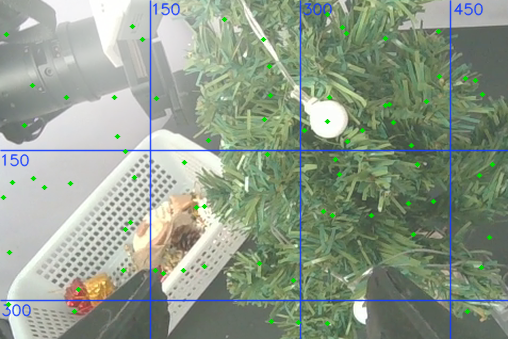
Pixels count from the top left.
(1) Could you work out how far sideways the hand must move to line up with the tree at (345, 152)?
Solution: The lateral offset of the tree at (345, 152) from the gripper fingertips is 4.1 cm to the right.
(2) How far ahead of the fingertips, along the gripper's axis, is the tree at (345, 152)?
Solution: The axial distance from the jaws to the tree at (345, 152) is 12.1 cm.
